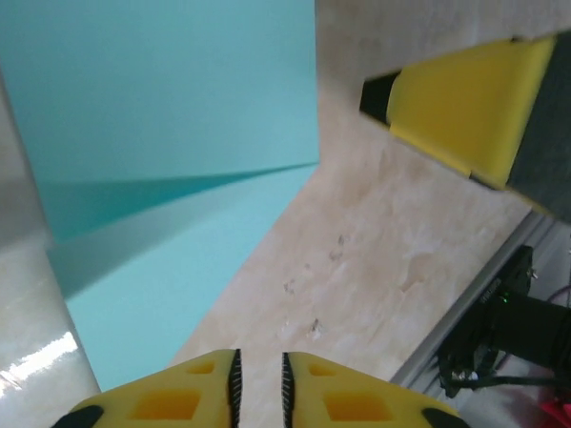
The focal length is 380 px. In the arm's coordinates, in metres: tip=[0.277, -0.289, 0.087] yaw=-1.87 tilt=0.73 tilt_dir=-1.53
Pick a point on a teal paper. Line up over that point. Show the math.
Teal paper: at (129, 291)
Where the gripper would land: (149, 290)
Error right in the picture ≈ -0.008 m
Error up in the picture ≈ 0.002 m
Picture right, in the arm's axes = (cos(yaw), sin(yaw)) = (cos(-1.87), sin(-1.87)) = (-0.295, -0.956)
Picture up, in the arm's axes = (-sin(yaw), cos(yaw)) = (0.956, -0.295)
Move = error right · picture right + error up · picture up = -0.008 · (-0.295, -0.956) + 0.002 · (0.956, -0.295) = (0.004, 0.007) m
New position = tip + move = (0.277, -0.289) + (0.004, 0.007) = (0.281, -0.282) m
Length of the move = √(0.004² + 0.007²) = 0.008 m
Lined up already (within 0.02 m)? 0.008 < 0.02, so yes
